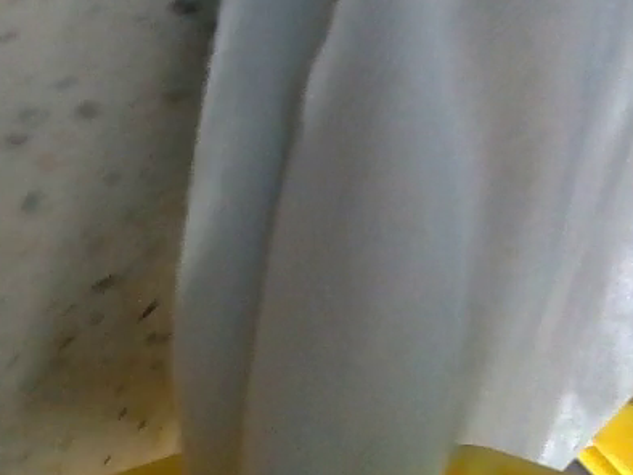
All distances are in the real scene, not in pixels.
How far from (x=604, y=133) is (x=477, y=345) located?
0.060 meters

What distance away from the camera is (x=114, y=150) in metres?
0.063

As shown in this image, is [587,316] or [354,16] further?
[587,316]

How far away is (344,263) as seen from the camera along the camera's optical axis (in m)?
0.070

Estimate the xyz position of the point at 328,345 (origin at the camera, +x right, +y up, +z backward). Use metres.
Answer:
(0.001, -0.012, -0.071)

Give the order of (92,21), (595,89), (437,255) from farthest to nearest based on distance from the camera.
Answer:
1. (595,89)
2. (437,255)
3. (92,21)

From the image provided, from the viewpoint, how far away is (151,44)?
0.199ft

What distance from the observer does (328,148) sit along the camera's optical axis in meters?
0.069

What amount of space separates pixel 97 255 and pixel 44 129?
0.015 meters

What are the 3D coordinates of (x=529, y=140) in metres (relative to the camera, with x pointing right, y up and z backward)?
(0.037, 0.017, -0.109)

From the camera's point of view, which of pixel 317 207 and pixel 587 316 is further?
pixel 587 316

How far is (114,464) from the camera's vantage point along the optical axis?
8.2 cm

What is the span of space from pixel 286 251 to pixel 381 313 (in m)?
0.013

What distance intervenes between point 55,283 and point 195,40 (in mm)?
28

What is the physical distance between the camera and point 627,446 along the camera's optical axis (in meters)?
0.188

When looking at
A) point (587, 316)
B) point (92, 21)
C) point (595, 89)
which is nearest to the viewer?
point (92, 21)

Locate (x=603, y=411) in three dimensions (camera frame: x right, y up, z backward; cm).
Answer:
(8.6, -5.2, -18.3)

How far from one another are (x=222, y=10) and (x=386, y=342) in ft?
0.133

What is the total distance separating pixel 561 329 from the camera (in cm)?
15.1

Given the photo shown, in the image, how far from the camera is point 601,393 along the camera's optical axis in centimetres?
18.0

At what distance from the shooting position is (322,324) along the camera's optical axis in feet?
0.231

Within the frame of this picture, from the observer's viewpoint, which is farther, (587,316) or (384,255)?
(587,316)
